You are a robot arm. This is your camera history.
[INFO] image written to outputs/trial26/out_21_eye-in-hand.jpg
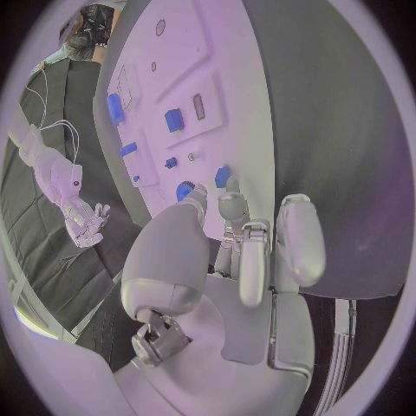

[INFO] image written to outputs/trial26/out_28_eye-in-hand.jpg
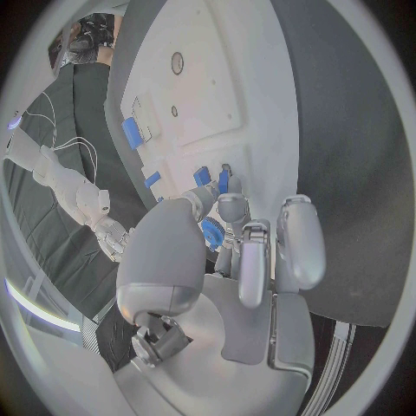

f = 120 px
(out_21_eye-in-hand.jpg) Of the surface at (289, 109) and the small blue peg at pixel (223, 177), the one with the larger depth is the small blue peg at pixel (223, 177).
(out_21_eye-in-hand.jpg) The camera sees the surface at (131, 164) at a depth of 27.0 cm.
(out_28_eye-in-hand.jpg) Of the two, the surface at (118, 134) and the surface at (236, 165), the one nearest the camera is the surface at (236, 165).
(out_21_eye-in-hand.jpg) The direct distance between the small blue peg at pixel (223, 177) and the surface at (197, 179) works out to 6.2 cm.
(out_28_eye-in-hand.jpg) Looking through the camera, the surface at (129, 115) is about 22.6 cm away.
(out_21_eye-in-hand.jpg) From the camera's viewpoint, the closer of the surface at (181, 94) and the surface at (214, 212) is the surface at (181, 94).
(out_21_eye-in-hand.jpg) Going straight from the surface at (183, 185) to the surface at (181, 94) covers 11.2 cm.
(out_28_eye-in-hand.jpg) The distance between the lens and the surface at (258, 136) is 9.6 cm.
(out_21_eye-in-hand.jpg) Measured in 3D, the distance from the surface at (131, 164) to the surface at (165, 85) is 21.9 cm.
